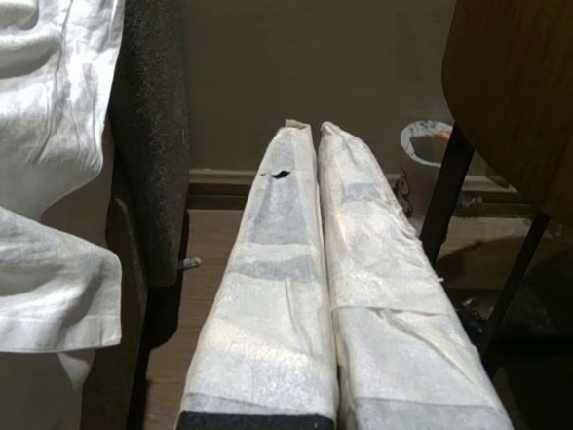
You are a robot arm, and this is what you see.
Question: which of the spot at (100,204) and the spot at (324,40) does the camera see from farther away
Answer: the spot at (324,40)

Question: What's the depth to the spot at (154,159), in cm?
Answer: approx. 65.5 centimetres

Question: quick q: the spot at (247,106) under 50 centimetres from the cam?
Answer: no

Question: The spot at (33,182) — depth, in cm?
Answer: approx. 32.6 centimetres

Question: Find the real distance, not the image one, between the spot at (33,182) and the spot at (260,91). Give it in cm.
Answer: approx. 61.9 centimetres

